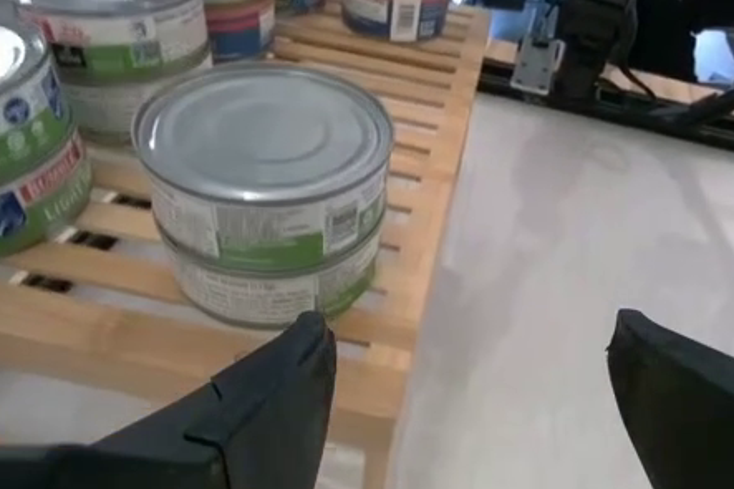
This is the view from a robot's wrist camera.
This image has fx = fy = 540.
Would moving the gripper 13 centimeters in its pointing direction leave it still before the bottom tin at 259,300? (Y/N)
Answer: N
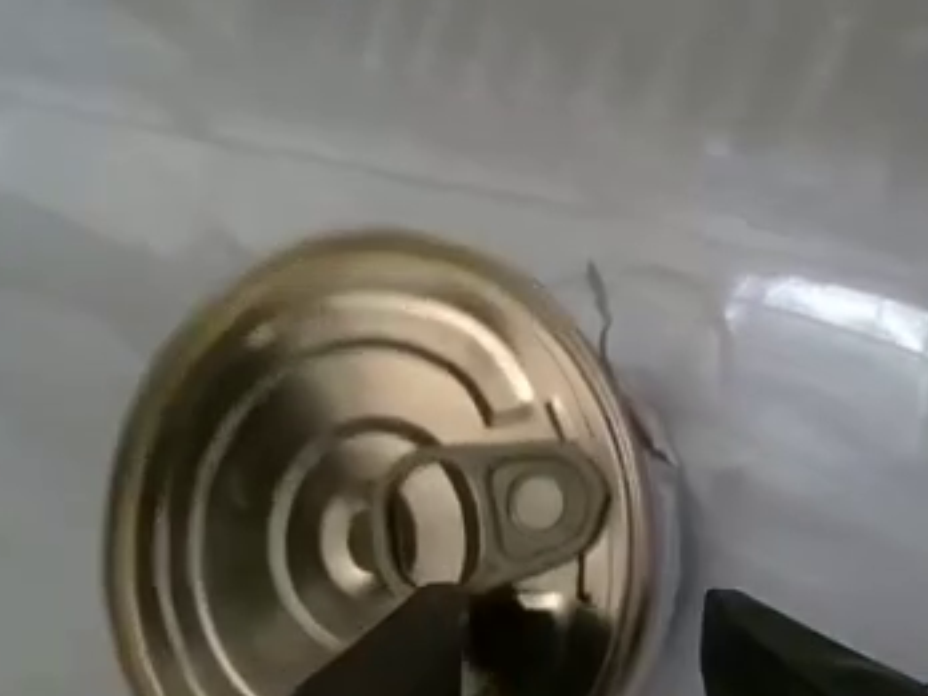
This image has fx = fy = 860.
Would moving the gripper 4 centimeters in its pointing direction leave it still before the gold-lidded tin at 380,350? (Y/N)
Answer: N
